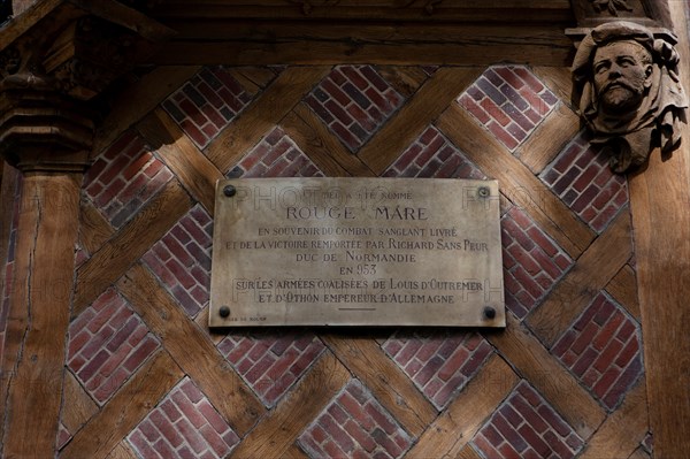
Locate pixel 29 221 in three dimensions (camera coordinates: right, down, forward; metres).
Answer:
(-1.56, -0.04, 5.05)

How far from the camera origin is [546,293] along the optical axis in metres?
4.90

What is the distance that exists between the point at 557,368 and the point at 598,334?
0.27 metres

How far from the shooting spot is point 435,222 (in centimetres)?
499

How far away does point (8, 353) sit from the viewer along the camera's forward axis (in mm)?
4812

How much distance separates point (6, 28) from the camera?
5000 mm

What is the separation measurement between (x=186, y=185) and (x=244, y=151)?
0.34 m

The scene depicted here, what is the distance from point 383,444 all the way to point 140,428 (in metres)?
1.11

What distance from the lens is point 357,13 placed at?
5.41 m

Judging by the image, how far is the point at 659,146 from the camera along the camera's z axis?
5.16 meters

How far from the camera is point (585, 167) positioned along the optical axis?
5.17 metres

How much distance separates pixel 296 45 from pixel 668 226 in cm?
212

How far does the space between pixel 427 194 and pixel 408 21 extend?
102 centimetres

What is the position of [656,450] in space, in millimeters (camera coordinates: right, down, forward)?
(1408, 1000, 4613)

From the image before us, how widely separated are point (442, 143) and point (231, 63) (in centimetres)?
119

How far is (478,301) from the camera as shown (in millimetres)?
4844

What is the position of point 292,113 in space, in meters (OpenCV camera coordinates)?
(-0.27, -0.60, 5.27)

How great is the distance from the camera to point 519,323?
485 cm
